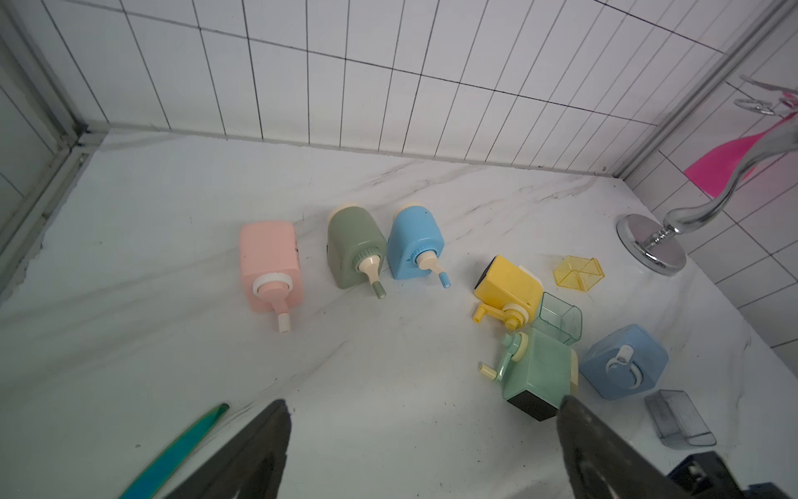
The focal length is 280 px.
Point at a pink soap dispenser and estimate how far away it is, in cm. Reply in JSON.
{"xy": [270, 253], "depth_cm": 27.2}
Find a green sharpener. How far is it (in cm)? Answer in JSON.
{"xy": [355, 240], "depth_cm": 30.6}
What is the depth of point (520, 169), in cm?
66.4
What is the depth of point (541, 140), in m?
0.66
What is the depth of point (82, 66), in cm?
38.0
